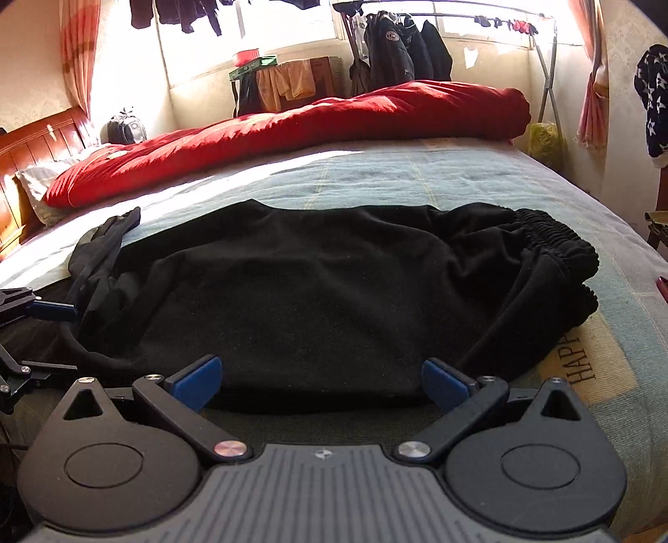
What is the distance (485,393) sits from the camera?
79mm

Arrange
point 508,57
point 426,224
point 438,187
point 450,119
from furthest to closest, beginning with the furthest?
point 508,57
point 450,119
point 438,187
point 426,224

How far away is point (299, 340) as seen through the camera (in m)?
0.19

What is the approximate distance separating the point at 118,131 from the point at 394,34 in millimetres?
1782

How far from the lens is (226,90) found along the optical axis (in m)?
2.12

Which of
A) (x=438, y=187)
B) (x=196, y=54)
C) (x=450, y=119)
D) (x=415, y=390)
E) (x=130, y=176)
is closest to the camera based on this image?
(x=415, y=390)

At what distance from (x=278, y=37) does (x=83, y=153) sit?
1.71 m

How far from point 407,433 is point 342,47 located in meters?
2.54

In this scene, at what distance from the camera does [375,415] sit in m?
0.15

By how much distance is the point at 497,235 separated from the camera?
0.650ft

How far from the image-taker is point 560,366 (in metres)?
0.15

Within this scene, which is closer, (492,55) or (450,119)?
(450,119)

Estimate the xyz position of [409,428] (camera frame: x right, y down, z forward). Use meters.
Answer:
(0.043, 0.072, 0.142)

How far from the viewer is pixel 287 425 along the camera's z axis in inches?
6.14

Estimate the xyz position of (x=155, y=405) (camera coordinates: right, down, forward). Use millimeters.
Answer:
(-46, 32, 71)

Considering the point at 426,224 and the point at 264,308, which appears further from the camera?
the point at 426,224

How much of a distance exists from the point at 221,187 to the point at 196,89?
237.4cm

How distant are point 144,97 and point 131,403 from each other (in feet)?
9.07

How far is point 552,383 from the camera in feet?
0.24

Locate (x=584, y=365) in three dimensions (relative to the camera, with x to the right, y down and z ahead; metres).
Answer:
(0.167, 0.051, 0.143)

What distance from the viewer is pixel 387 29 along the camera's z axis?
1132 mm

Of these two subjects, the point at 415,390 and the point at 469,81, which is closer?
the point at 415,390
